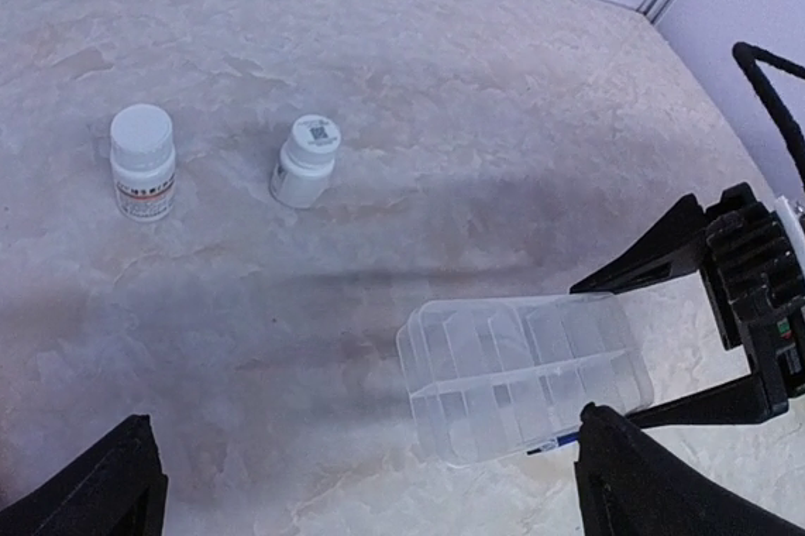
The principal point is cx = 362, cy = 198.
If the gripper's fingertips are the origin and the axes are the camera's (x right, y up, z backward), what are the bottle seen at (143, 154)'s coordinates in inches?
(-3.9, 2.8, -4.4)

